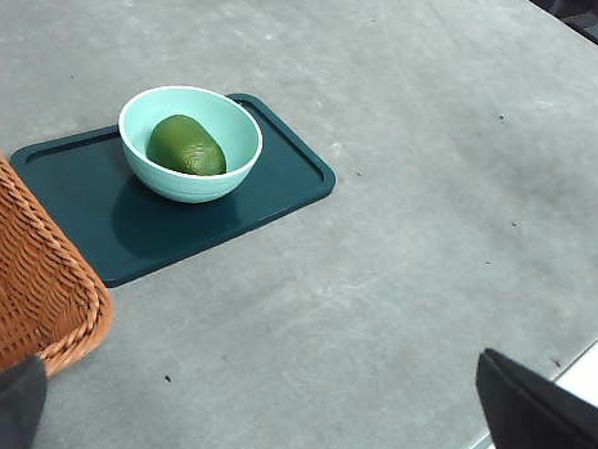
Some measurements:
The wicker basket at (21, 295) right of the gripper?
no

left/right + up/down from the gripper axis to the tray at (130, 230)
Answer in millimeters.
110 millimeters to the left, 98 millimeters down

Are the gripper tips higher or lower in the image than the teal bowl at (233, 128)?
lower

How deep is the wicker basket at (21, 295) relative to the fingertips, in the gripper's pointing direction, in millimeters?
roughly 255 millimeters

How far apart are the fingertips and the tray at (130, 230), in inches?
roughly 14.6 inches

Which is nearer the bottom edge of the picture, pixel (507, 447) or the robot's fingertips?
pixel (507, 447)

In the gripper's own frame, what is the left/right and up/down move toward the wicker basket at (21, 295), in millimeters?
167 millimeters to the left, 112 millimeters down

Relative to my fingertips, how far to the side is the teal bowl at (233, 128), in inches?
1.2 inches to the left

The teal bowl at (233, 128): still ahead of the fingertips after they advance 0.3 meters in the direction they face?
yes

